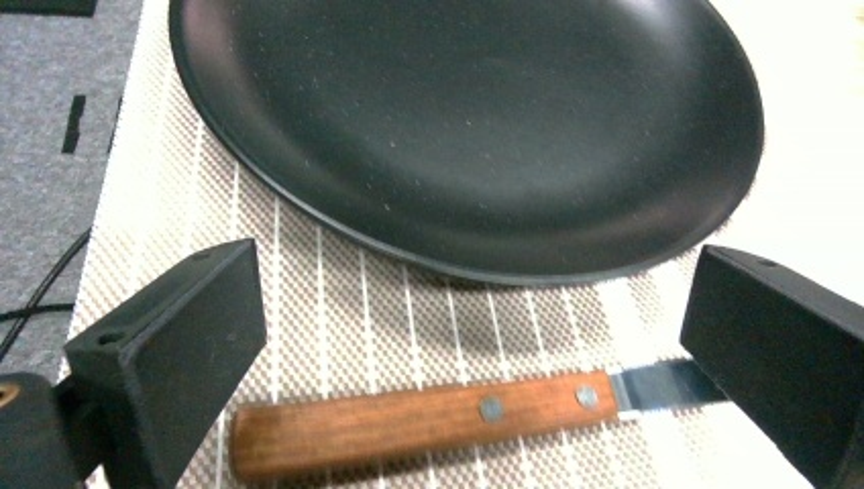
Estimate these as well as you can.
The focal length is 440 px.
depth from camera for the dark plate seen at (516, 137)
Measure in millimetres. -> 163mm
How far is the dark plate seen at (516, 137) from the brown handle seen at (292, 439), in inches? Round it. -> 5in
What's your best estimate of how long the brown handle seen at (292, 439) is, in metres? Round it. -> 0.10m
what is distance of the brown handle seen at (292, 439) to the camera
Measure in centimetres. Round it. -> 10cm
